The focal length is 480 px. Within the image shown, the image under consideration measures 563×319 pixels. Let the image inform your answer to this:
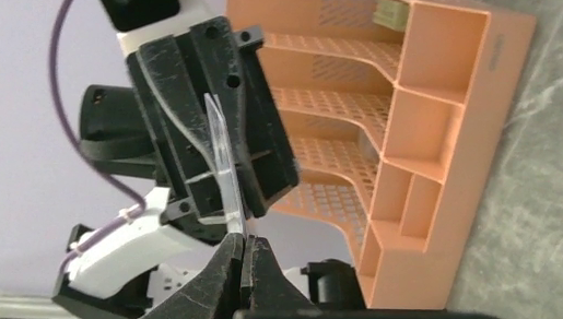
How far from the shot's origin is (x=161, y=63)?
0.248 m

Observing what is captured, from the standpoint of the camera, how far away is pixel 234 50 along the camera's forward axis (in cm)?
24.9

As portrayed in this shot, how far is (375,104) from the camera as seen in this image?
697mm

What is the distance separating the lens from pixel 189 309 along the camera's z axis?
85 mm

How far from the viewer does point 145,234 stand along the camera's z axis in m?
0.421

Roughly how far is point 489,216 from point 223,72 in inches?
13.15

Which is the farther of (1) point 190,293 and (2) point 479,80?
(2) point 479,80

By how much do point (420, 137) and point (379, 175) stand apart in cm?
5.9

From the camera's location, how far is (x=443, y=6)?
0.435 m

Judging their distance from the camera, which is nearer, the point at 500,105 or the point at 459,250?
the point at 500,105

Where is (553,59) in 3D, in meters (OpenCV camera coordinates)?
(0.217, -0.079, 0.386)

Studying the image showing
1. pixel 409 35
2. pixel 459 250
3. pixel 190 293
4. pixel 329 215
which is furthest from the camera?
pixel 329 215

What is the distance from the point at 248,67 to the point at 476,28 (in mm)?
275

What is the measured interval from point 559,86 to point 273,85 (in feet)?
1.408

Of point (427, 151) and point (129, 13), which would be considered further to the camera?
point (427, 151)

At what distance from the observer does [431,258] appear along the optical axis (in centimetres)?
50.7

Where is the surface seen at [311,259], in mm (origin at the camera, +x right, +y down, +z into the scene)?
(58, 198, 929)

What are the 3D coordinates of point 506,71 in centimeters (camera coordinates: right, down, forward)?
(19.9, -7.7, 42.7)

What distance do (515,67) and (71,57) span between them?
643 millimetres

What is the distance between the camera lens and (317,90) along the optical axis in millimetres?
734

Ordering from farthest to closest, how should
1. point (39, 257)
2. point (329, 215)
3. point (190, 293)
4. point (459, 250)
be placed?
1. point (39, 257)
2. point (329, 215)
3. point (459, 250)
4. point (190, 293)

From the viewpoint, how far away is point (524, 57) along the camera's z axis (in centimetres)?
42.3

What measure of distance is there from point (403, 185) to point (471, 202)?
0.240 feet
